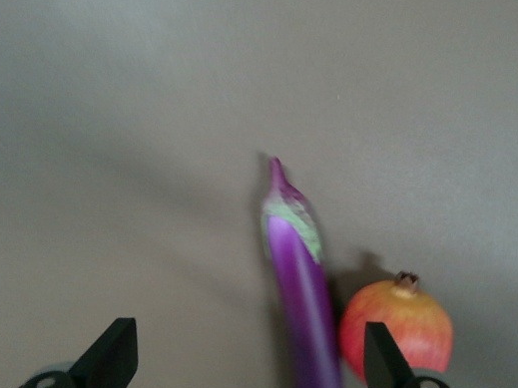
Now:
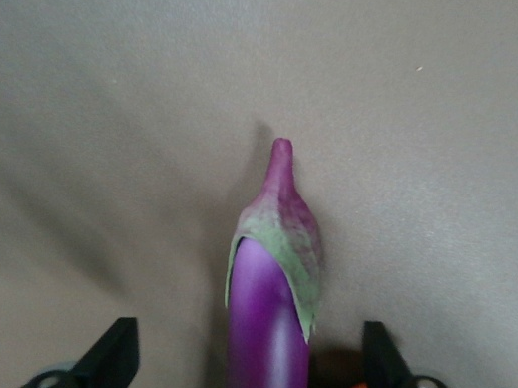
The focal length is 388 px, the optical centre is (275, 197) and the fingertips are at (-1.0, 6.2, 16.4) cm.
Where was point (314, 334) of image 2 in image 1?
[322, 259]
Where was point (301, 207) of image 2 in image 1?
[294, 191]
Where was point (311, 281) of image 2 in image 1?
[310, 228]
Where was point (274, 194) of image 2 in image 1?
[277, 188]
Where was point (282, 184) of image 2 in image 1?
[280, 181]
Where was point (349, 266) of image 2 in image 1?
[334, 219]
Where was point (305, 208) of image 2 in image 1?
[296, 191]
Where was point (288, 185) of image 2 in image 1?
[283, 181]
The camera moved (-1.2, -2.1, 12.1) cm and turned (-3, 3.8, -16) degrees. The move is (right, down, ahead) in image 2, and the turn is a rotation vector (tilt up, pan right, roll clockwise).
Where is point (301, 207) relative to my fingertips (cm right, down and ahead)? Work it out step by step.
In image 1: (294, 191)
Lens distortion: small
Without the rotation = (294, 191) rotated by (3, -3.8, 16) degrees = (272, 173)
Parallax in y = 173 − 207 = -34 px
Pixels from centre = 173 − 197 = -24 px
Depth = (focal length × move down − pixels from centre × move ahead) ÷ parallax = (388 × (-2.1) − (-24) × 12.1) ÷ (-34) = (-814.8 − (-290.4)) ÷ (-34) = -524.4 ÷ (-34) = 15.4 cm
Right of the camera = (x − centre x) × depth ÷ focal length = (301 − 275) × 15.4 ÷ 388 = 1.0 cm
Down from the camera = (y − centre y) × depth ÷ focal length = (207 − 197) × 15.4 ÷ 388 = 0.4 cm
Offset = (right, down, depth) − fingertips = (1.0, 0.4, 15.4) − (-1.0, 6.2, 16.4) = (2.0, -5.8, -1.0) cm
If I closed now, would that point be between the fingertips? no
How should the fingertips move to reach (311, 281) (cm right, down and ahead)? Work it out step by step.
In image 1: (310, 228)
Lens distortion: small
Without the rotation = (310, 228) rotated by (3, -3.8, 16) degrees = (277, 213)
Parallax in y = 213 − 281 = -68 px
Pixels from centre = 213 − 197 = 16 px
Depth = (focal length × move down − pixels from centre × move ahead) ÷ parallax = (388 × (-2.1) − 16 × 12.1) ÷ (-68) = (-814.8 − 193.6) ÷ (-68) = -1008.4 ÷ (-68) = 14.8 cm
Right of the camera = (x − centre x) × depth ÷ focal length = (311 − 275) × 14.8 ÷ 388 = 1.4 cm
Down from the camera = (y − centre y) × depth ÷ focal length = (281 − 197) × 14.8 ÷ 388 = 3.2 cm
Offset = (right, down, depth) − fingertips = (1.4, 3.2, 14.8) − (-1.0, 6.2, 16.4) = (2.4, -3.0, -1.6) cm
If I closed now, would that point be between the fingertips? no
